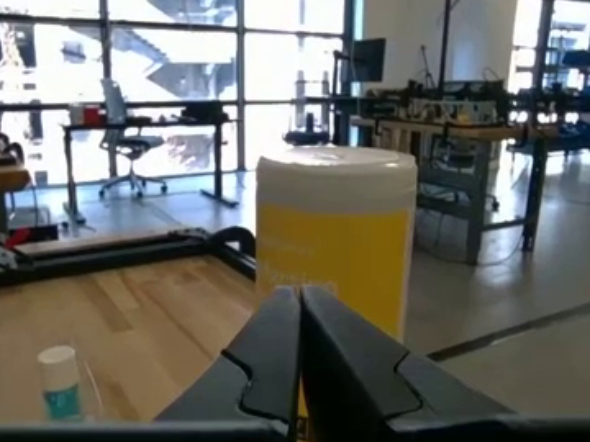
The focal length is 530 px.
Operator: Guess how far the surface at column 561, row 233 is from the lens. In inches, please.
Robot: 157.5 inches
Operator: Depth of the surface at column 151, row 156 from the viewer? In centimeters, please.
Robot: 461.9 centimeters
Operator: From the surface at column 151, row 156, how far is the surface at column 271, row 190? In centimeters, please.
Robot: 449.9 centimeters
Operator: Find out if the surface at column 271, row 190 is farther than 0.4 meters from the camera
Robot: No
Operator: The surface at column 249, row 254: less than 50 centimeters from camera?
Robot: No
